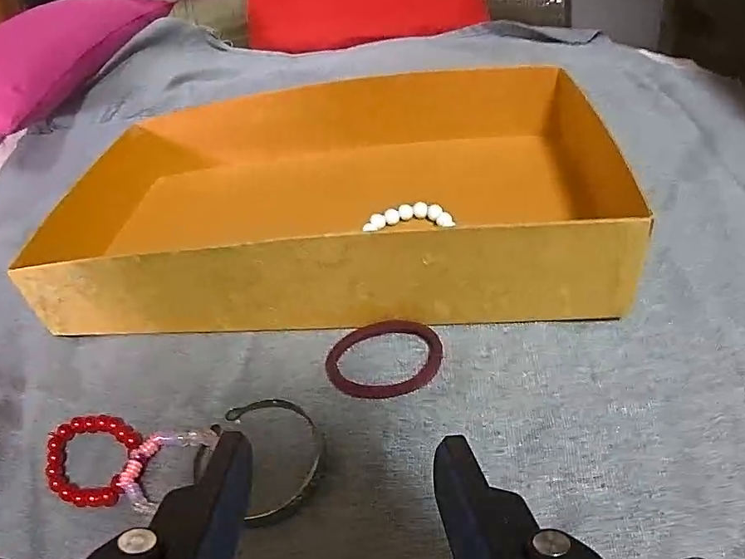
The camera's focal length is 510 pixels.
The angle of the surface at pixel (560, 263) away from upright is 0 degrees.
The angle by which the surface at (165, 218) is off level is 1 degree.
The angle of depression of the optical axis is 41 degrees.
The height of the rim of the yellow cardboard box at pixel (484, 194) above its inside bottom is 60 mm.
